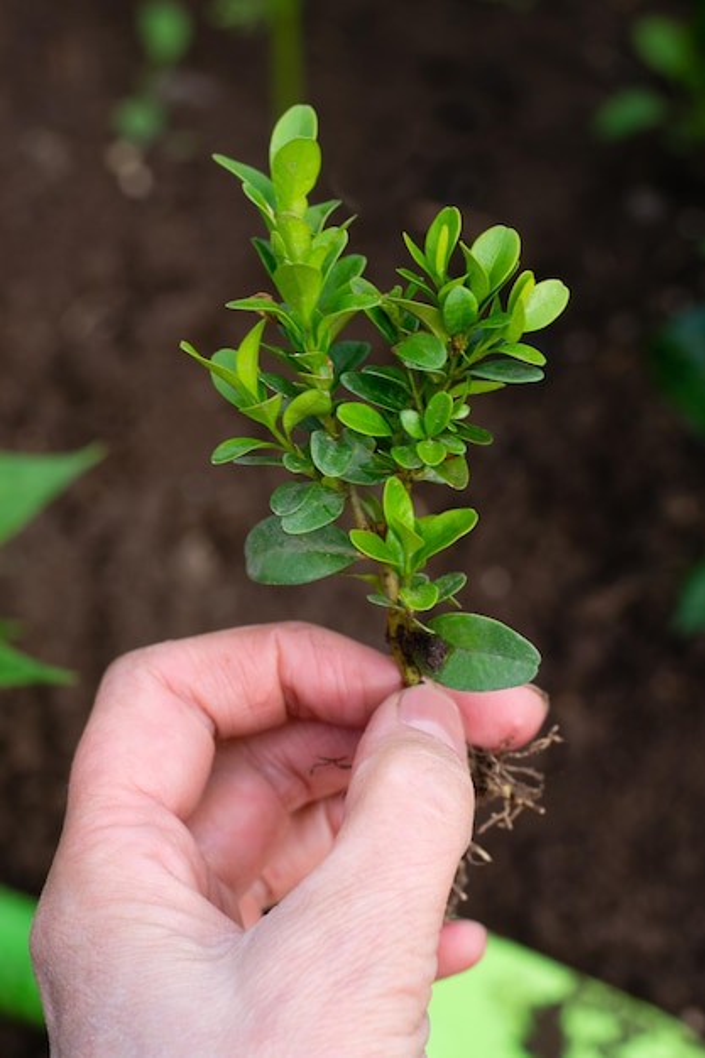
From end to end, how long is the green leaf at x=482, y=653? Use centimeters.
2.1
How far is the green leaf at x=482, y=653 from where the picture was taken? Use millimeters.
330
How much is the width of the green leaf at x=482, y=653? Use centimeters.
1.3
